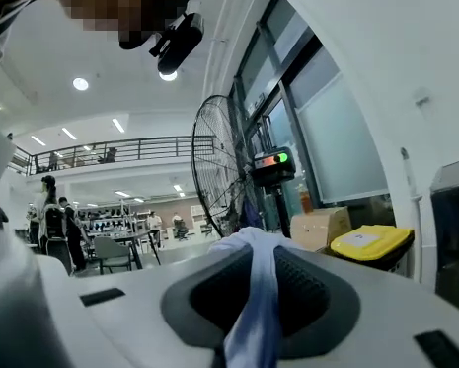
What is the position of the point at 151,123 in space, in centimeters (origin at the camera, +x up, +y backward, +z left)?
(202.8, -486.4, 277.3)

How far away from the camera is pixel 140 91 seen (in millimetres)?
4096

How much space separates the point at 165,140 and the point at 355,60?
5370mm

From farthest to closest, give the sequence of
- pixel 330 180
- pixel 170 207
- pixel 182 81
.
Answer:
pixel 170 207 → pixel 182 81 → pixel 330 180

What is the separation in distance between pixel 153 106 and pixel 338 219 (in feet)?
20.03

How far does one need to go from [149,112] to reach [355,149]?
6.01m

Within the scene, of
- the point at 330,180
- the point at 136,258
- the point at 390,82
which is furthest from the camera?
the point at 136,258

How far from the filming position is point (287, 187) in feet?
7.11

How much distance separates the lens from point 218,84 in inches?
160.80

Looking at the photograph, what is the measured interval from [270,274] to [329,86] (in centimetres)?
178.8

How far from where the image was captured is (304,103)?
60.97 inches

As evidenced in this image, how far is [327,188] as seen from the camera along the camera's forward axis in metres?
1.42

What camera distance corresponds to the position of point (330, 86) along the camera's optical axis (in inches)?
44.12

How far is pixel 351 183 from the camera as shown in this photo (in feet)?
3.66

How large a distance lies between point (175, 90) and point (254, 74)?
295.9 centimetres

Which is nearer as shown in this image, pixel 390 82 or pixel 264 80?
pixel 390 82

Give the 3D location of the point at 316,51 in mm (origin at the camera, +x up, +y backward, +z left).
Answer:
(1555, -1159, -922)

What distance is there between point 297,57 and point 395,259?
2.19m

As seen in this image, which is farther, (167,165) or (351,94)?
(167,165)

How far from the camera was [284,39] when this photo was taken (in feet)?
5.42

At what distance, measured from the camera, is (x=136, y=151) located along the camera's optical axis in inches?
181.10

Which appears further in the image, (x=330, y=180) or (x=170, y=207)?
(x=170, y=207)

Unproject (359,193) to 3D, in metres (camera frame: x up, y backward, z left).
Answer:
(-0.105, -1.030, -1.174)
